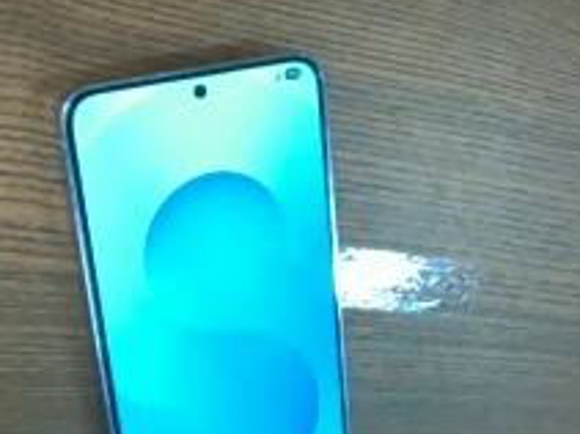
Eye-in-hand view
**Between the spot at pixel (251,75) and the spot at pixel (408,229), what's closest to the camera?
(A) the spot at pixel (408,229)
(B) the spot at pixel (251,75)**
(B)

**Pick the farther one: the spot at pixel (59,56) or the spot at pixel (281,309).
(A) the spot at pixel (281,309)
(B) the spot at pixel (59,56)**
(A)

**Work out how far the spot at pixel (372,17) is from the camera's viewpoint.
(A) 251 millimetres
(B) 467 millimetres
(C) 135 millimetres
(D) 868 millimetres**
(A)

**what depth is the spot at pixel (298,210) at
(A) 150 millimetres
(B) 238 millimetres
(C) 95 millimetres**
(B)

